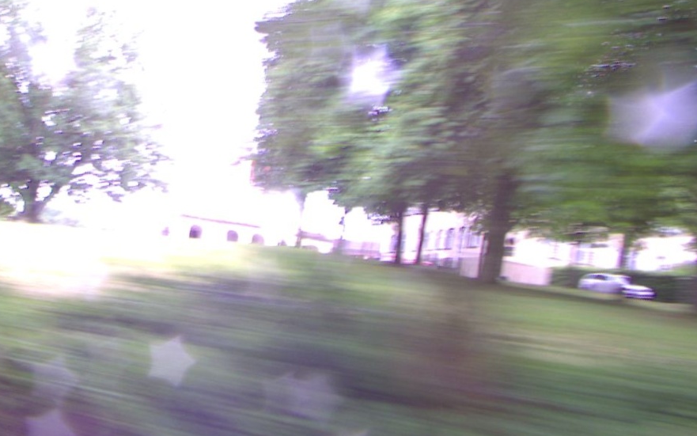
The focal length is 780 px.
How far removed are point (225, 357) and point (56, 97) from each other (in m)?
68.6

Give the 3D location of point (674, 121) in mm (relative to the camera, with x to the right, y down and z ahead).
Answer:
(2339, -666, 6388)

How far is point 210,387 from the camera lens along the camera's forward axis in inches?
172

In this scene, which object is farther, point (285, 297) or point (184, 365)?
point (285, 297)

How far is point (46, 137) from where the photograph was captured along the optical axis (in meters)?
66.4

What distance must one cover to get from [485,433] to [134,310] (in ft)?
9.49

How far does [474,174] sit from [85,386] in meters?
2.93

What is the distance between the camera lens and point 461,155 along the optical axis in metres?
5.04

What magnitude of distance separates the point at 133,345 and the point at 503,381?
2.70 m

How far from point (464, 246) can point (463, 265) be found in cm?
12

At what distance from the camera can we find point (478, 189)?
4964 mm

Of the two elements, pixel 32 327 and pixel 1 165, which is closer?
pixel 32 327

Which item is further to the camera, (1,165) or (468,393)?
(1,165)

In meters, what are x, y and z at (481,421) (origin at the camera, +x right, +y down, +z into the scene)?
(0.75, 1.13, 4.66)

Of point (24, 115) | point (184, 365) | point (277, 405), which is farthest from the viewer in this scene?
point (24, 115)

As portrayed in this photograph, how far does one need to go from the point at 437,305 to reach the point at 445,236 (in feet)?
1.35

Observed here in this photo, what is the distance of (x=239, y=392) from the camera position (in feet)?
14.7

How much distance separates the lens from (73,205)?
223ft

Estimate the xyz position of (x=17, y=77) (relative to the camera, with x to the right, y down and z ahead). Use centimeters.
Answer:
(-2918, -1216, 6617)

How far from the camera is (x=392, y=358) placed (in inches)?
216

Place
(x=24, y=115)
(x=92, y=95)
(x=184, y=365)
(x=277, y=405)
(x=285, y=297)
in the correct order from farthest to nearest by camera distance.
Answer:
(x=24, y=115)
(x=92, y=95)
(x=285, y=297)
(x=277, y=405)
(x=184, y=365)

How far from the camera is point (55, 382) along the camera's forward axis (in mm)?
5055

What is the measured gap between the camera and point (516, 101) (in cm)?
524
